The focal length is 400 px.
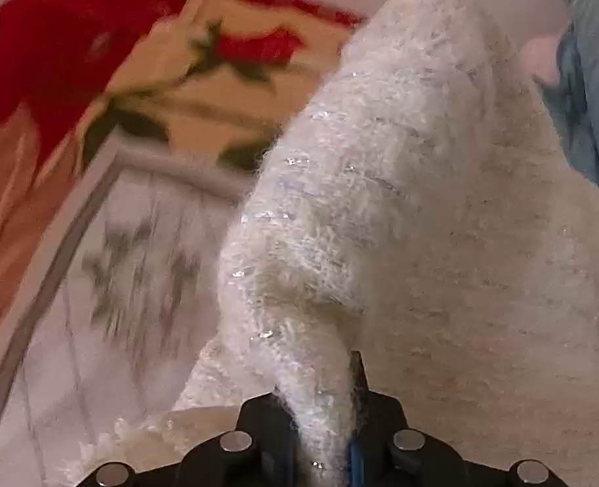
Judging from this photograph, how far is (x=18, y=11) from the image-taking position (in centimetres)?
48.8

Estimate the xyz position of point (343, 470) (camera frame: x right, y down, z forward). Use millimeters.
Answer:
(10, 52, 81)

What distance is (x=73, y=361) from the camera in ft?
1.224

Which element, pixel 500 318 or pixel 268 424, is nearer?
pixel 268 424

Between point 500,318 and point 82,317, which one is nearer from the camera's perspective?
point 500,318

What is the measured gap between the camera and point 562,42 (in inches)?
26.66

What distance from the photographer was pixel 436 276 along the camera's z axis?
16.3 cm

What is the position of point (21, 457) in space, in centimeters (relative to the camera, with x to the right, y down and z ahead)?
(-28.7, 21.4, 29.5)

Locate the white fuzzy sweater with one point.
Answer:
[406, 206]

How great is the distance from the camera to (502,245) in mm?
167

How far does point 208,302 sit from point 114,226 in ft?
0.465

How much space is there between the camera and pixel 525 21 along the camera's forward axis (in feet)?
2.722

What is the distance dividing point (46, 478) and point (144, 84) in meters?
0.517

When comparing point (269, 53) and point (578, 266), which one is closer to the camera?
point (578, 266)

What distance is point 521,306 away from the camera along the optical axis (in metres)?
0.166

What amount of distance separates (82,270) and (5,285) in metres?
0.102

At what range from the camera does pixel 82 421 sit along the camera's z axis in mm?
343

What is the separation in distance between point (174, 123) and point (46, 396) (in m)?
0.372
